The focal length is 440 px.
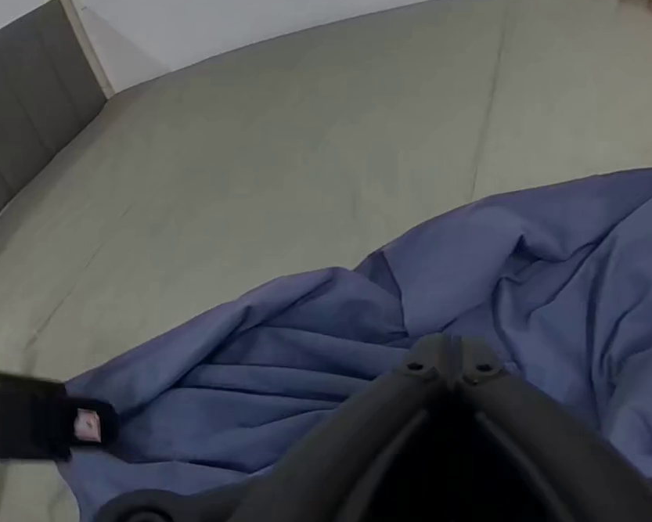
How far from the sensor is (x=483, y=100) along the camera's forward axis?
0.511 m

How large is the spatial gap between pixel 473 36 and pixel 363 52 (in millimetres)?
211

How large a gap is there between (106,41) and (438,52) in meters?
1.064

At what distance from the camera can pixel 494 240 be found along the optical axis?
0.320 meters

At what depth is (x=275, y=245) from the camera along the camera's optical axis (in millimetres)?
460

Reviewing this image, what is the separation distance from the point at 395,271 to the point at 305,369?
3.99 inches

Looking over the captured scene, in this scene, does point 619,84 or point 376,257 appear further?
point 619,84

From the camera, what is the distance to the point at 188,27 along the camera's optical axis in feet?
3.623

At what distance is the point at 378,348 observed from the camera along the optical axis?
0.312m

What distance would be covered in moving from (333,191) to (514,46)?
0.396 metres

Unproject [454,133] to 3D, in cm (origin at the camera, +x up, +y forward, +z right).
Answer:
(14.6, 48.4, 14.7)

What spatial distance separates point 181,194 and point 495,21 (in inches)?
24.51

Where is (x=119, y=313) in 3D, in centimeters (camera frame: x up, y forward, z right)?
(-6.6, 47.6, -23.1)

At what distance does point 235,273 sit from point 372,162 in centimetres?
19.7

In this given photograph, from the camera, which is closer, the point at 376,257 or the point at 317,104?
the point at 376,257

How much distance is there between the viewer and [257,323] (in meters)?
0.357

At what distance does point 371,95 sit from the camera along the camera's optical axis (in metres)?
0.623

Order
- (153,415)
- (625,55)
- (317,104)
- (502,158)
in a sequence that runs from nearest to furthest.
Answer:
(153,415) < (502,158) < (625,55) < (317,104)

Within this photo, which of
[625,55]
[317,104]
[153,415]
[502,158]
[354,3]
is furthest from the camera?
[354,3]

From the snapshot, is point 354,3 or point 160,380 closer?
point 160,380

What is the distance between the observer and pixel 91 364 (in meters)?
0.435

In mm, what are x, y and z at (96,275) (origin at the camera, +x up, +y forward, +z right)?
(-31, 547, -298)

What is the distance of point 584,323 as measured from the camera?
0.261 meters
